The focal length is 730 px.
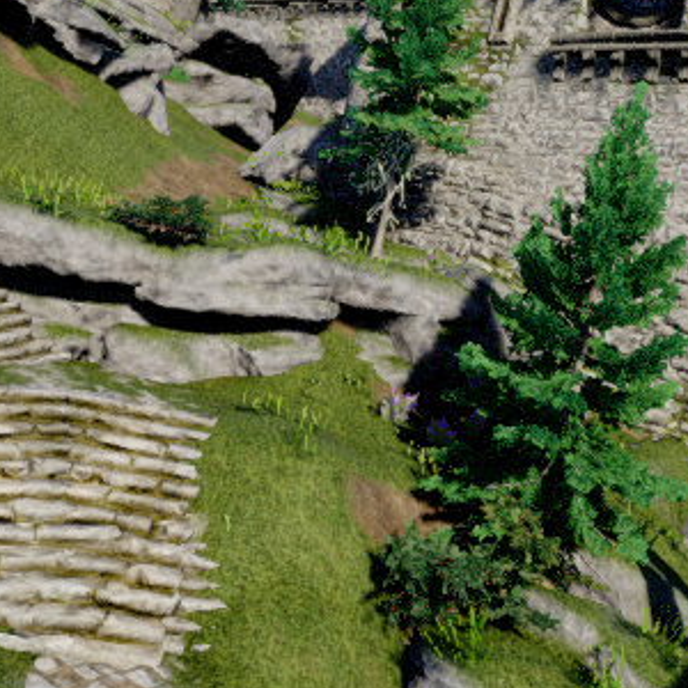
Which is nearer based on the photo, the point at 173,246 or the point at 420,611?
the point at 420,611

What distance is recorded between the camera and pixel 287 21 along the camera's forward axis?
45.5 meters

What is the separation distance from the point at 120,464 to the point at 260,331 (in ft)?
16.0

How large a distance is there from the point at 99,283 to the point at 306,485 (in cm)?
611

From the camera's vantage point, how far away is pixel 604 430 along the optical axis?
41.8 feet

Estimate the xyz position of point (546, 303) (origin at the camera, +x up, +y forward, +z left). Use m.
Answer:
(0.71, 11.90, -3.35)

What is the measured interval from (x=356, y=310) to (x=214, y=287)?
3.22m

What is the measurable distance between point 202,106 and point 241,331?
18519mm

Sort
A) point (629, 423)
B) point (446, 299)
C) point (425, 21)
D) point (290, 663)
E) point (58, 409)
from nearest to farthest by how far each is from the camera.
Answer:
1. point (290, 663)
2. point (58, 409)
3. point (629, 423)
4. point (446, 299)
5. point (425, 21)

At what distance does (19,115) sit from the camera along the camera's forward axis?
62.1ft

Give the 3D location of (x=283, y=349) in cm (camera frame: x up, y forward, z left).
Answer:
(-1, 1457, 115)

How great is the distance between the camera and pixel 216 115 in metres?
30.1

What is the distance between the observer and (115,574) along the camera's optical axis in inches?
373

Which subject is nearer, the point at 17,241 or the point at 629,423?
the point at 629,423

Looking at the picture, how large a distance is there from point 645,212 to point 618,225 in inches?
28.7

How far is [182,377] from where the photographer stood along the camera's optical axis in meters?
14.1

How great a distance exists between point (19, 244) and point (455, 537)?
362 inches

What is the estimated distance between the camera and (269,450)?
11240 millimetres

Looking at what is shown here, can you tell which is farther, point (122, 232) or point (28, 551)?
point (122, 232)

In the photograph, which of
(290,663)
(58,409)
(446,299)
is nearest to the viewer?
(290,663)

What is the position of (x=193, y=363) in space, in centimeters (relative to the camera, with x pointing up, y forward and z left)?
(-25, 1421, 278)

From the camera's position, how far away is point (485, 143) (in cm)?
2179

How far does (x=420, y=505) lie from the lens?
479 inches
